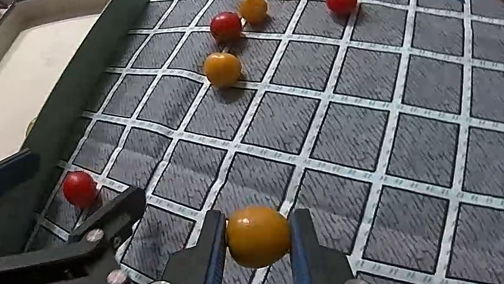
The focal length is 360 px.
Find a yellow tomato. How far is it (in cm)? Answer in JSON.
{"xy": [258, 235], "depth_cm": 11.0}
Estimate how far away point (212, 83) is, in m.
0.219
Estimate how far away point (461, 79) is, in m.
0.179
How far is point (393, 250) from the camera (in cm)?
14.4
